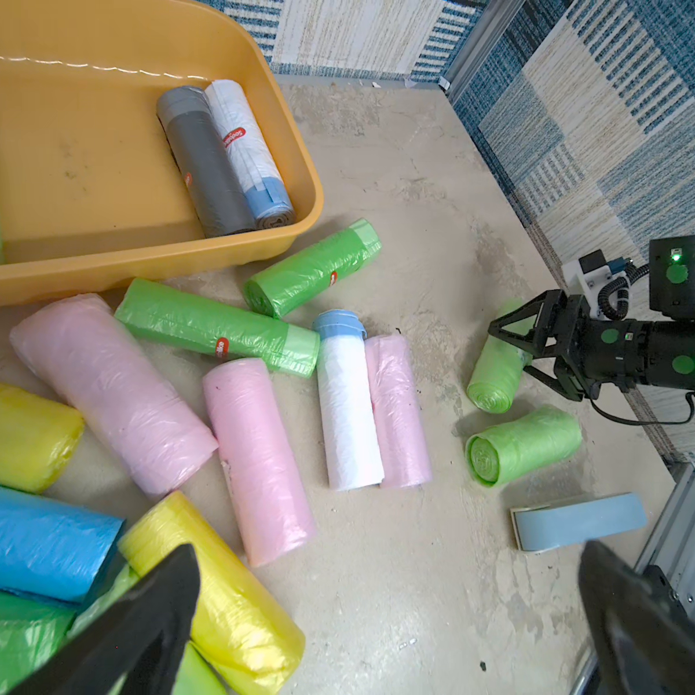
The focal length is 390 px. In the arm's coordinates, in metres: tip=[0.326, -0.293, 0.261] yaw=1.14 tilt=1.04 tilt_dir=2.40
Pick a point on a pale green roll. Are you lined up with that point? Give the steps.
Pale green roll: at (516, 447)
Going straight down, the gripper lands at: (243, 559)
Error right in the picture ≈ 0.240 m
Error up in the picture ≈ 0.091 m
Picture right, in the arm's axes = (cos(yaw), sin(yaw)) = (cos(1.14), sin(1.14)) = (0.418, 0.909)
Picture up, in the arm's axes = (-sin(yaw), cos(yaw)) = (-0.909, 0.418)
Move = error right * picture right + error up * picture up = 0.240 * (0.418, 0.909) + 0.091 * (-0.909, 0.418) = (0.018, 0.256) m
Target = tip + move = (0.326, -0.293) + (0.018, 0.256) = (0.344, -0.037) m
Distance to move = sqrt(0.018^2 + 0.256^2) = 0.257 m
Lined up (within 0.02 m)? 0.257 >= 0.02, so no
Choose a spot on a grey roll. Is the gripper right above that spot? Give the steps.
Grey roll: at (219, 198)
Going straight down, the gripper lands at: (243, 559)
Error right in the picture ≈ -0.069 m
Error up in the picture ≈ 0.257 m
Picture right, in the arm's axes = (cos(yaw), sin(yaw)) = (cos(1.14), sin(1.14)) = (0.418, 0.909)
Picture up, in the arm's axes = (-sin(yaw), cos(yaw)) = (-0.909, 0.418)
Move = error right * picture right + error up * picture up = -0.069 * (0.418, 0.909) + 0.257 * (-0.909, 0.418) = (-0.262, 0.045) m
Target = tip + move = (0.326, -0.293) + (-0.262, 0.045) = (0.064, -0.248) m
Distance to move = sqrt((-0.262)^2 + 0.045^2) = 0.266 m
Lined up (within 0.02 m)? 0.266 >= 0.02, so no
